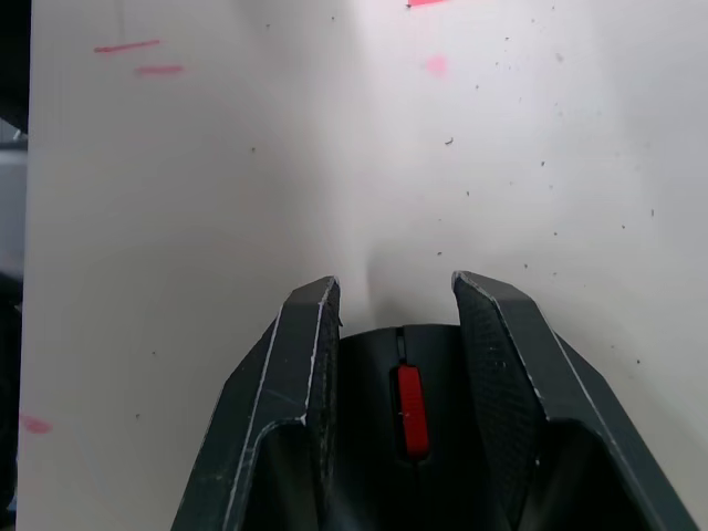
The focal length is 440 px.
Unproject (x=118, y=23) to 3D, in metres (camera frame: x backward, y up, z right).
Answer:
(-0.136, 0.075, -0.074)

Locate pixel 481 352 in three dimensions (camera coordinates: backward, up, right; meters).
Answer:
(-0.084, -0.018, 0.025)

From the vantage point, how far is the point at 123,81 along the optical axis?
132 mm

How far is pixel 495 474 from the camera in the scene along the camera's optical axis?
77 mm

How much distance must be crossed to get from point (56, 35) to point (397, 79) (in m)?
0.111

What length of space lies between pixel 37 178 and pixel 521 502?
0.152 m

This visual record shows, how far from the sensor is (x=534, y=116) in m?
0.115

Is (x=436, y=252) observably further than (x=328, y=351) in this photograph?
Yes

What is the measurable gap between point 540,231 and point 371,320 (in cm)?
4.9

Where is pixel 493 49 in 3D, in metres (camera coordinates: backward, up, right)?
(-0.120, 0.059, 0.040)

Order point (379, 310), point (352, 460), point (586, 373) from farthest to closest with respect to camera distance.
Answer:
point (379, 310) → point (352, 460) → point (586, 373)

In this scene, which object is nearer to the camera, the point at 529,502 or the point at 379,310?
the point at 529,502

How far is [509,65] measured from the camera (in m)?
0.118

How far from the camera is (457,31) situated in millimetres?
122

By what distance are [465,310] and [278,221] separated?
0.180 ft

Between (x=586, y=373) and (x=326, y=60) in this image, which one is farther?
(x=326, y=60)

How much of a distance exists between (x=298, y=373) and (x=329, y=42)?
0.101 m

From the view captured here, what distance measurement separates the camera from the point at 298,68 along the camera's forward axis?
0.413ft

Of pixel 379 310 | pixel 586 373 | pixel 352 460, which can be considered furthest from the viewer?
pixel 379 310

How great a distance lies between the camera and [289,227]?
118 mm

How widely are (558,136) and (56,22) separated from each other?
0.159 m

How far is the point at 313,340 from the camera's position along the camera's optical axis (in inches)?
2.78

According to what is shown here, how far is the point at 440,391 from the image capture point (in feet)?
0.289
